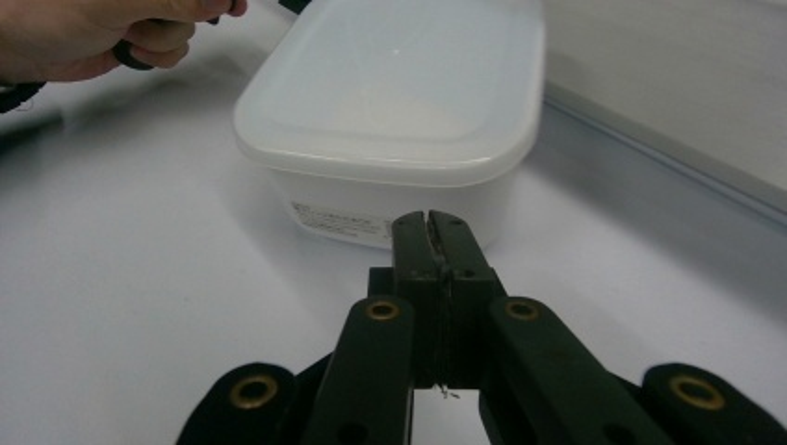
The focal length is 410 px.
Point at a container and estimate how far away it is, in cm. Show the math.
Position in the image: (399, 121)
Opposite edges: (234, 125), (537, 125)
Apparent size = 537 - 234 = 303 px
True size ≈ 10.6 cm
Distance = focal length × true size / apparent size = 410 × 10.6 / 303 = 14.3 cm
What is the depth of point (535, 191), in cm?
19.1
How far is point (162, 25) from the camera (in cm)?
23.3
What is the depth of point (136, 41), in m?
0.24
